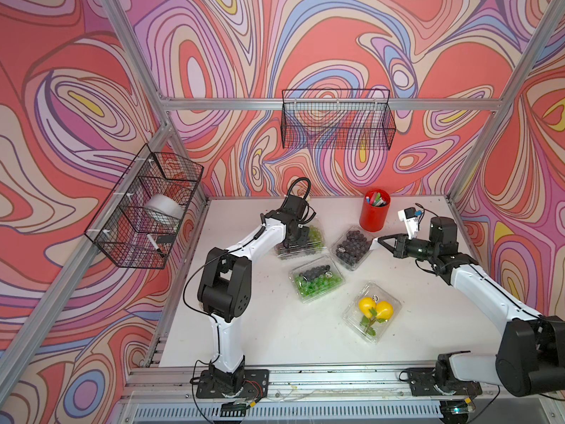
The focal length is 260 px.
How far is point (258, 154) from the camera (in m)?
1.09
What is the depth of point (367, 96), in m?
0.93
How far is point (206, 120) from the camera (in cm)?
97.1
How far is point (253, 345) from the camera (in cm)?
84.1
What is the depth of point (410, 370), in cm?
76.9
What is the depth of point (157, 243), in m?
0.75
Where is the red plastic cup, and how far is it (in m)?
(375, 206), 1.047 m
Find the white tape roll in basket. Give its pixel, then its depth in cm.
(165, 205), 75.4 cm
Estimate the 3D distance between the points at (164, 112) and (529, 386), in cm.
119.0
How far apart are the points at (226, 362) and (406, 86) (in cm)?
99.0
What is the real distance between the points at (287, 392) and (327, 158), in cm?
85.3
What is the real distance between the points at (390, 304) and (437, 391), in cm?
25.9
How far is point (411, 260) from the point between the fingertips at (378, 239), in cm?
12.0
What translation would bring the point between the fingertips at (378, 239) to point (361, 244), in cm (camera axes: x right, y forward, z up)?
-2.6, 16.3, -2.9
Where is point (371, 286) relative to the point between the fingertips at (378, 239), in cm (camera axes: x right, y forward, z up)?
-0.8, 6.3, -16.2
